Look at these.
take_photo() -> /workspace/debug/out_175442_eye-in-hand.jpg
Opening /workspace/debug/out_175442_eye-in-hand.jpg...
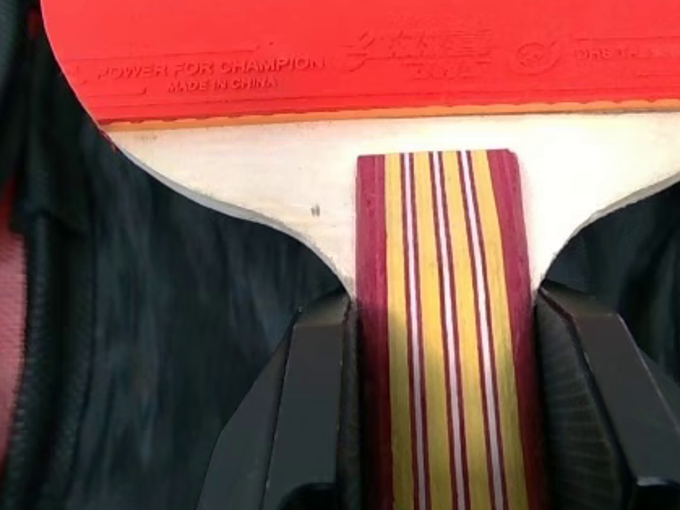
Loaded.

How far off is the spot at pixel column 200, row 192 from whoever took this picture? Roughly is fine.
4 inches

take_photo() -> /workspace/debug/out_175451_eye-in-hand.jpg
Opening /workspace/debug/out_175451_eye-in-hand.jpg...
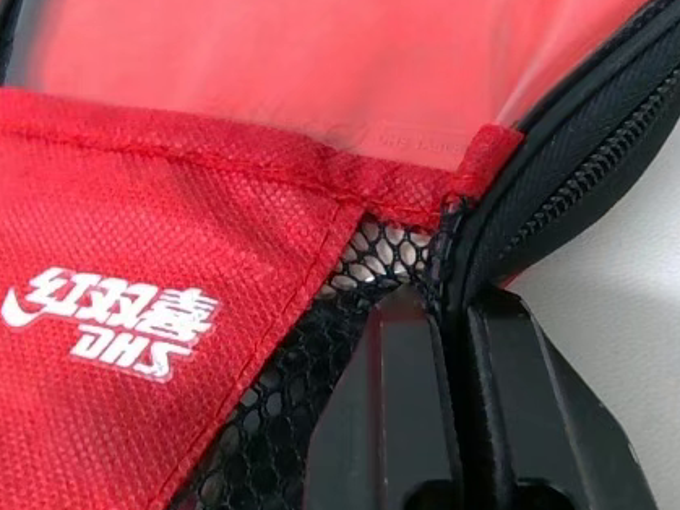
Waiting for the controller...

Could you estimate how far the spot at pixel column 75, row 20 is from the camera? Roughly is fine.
6 inches

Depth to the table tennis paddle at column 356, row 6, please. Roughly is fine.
5 inches

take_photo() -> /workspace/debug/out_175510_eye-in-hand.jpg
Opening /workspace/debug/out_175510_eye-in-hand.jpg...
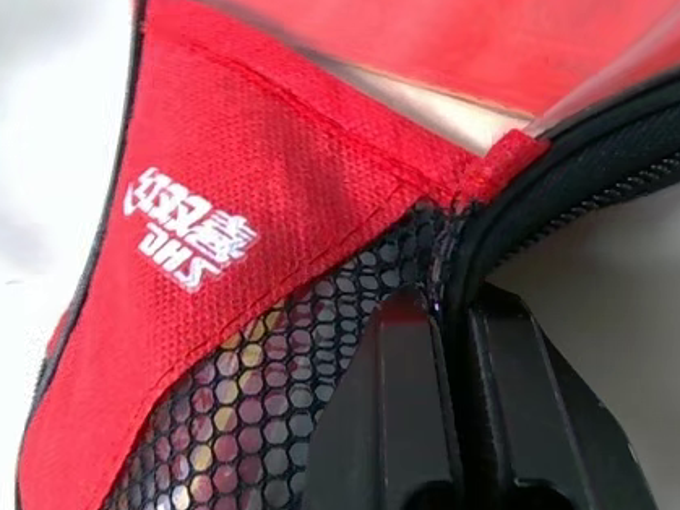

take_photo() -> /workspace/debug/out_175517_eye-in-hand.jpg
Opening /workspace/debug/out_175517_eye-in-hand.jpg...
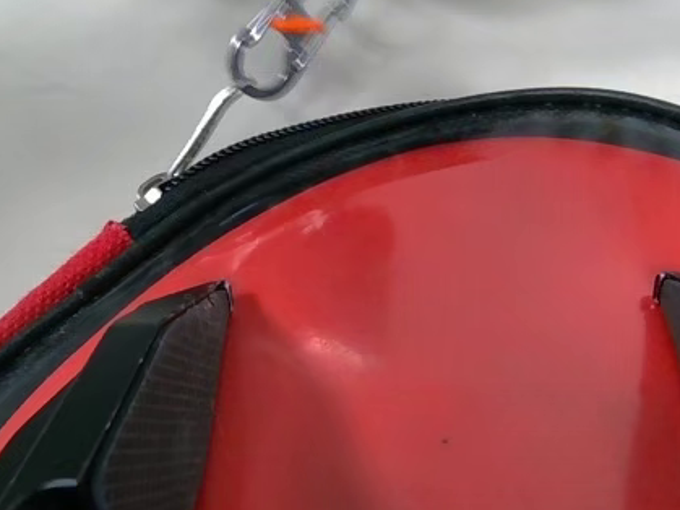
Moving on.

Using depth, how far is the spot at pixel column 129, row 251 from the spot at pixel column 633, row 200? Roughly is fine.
3 inches

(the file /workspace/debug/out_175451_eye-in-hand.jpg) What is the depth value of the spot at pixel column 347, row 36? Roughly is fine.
5 inches

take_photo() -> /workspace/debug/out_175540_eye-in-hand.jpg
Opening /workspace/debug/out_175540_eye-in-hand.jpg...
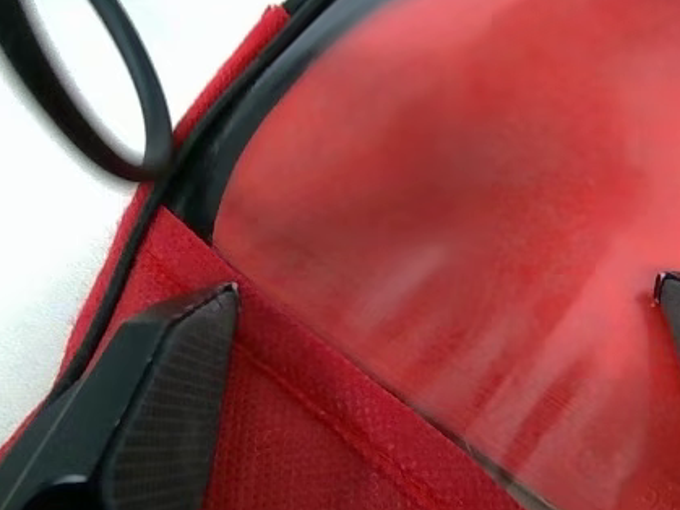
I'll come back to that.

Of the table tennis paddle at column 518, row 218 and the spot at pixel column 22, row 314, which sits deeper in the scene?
The spot at pixel column 22, row 314

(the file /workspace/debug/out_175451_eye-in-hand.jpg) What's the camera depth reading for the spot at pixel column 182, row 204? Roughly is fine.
4 inches

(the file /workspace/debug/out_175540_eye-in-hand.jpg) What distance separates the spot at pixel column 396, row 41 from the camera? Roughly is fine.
5 inches

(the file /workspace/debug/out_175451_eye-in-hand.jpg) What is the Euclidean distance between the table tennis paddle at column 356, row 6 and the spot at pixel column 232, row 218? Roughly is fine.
2 inches

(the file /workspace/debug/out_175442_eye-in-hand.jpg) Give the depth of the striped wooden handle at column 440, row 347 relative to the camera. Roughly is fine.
3 inches

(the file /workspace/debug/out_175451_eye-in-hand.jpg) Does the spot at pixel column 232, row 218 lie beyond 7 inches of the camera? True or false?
False

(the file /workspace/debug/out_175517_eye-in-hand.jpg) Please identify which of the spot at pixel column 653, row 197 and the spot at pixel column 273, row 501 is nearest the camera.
The spot at pixel column 273, row 501

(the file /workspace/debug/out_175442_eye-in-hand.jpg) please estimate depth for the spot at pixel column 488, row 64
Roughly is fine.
4 inches

